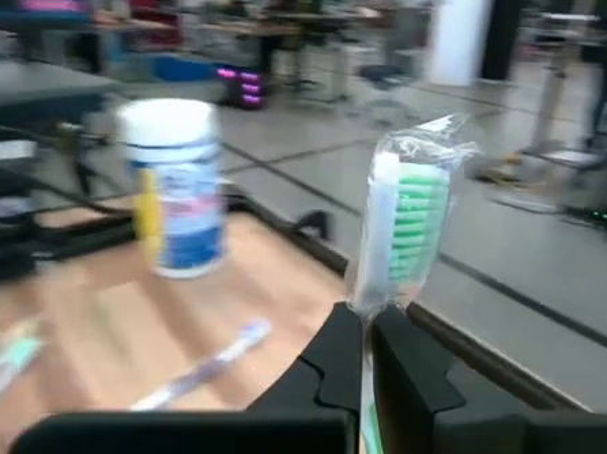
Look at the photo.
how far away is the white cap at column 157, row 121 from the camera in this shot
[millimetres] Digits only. 492
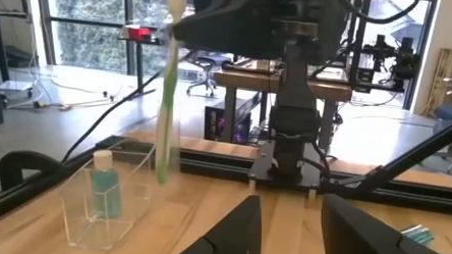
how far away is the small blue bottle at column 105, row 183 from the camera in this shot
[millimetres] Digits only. 426
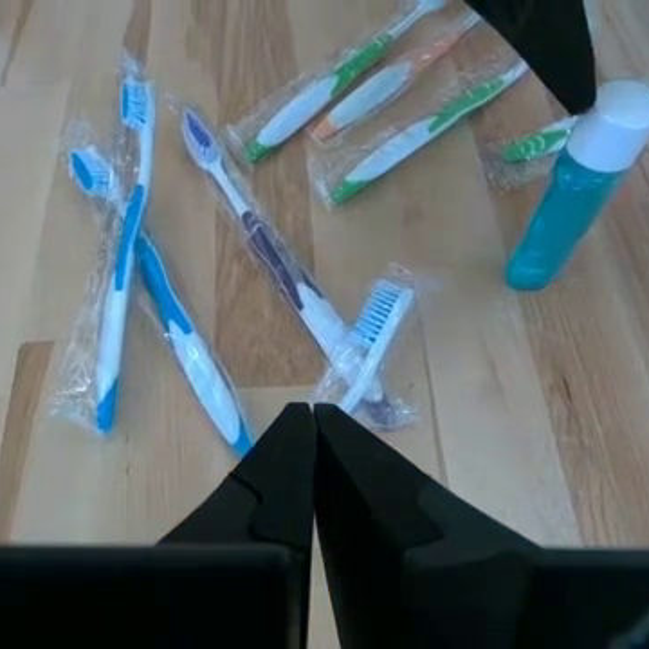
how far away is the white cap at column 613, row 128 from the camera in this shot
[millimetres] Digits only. 184
